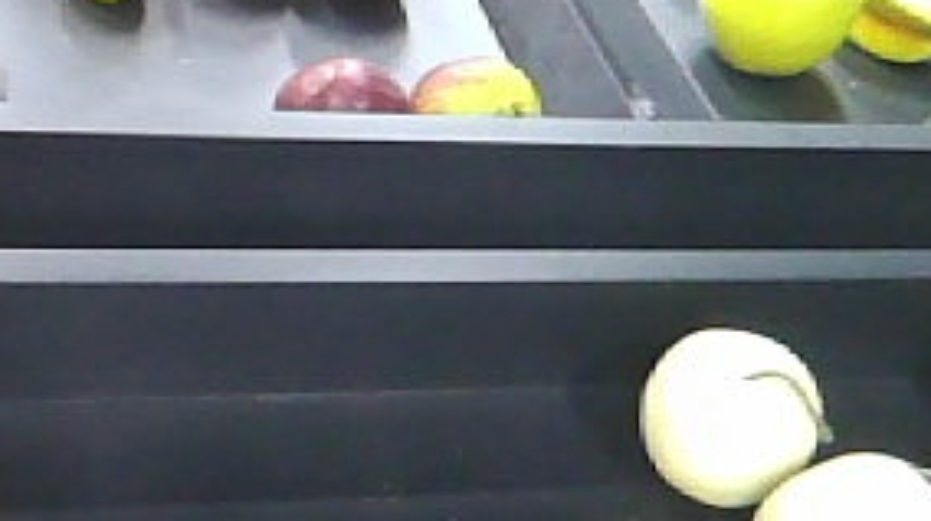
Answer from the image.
Query: If this photo were rotated 360 degrees, which side would the pale apples be on, left or right? Format: JSON
Result: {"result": "right"}
Query: Does a rightward nudge carry the pale apples away from the centre or toward the centre of the image? Format: JSON
Result: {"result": "away from the centre"}
